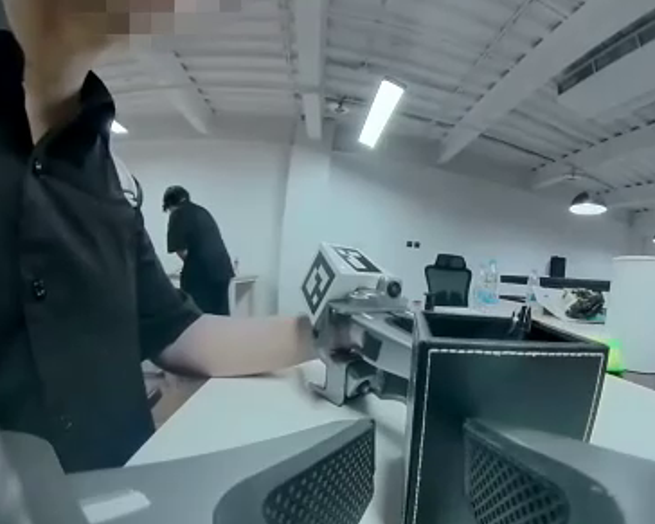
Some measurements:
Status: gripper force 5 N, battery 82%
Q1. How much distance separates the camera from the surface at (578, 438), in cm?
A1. 7 centimeters

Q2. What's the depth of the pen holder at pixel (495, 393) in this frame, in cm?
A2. 9 centimeters

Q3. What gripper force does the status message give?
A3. 5 N

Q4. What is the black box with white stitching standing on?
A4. A white table

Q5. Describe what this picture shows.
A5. A person in a dark short-sleeved shirt holds a device with black-and-white square markers beside a black stitched box on a white table, while another person in dark clothes stands in the background of a white room.

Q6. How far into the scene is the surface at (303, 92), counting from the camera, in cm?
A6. 271 centimeters

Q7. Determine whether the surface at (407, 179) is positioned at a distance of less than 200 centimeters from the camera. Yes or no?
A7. No

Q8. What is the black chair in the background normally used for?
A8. Sitting on

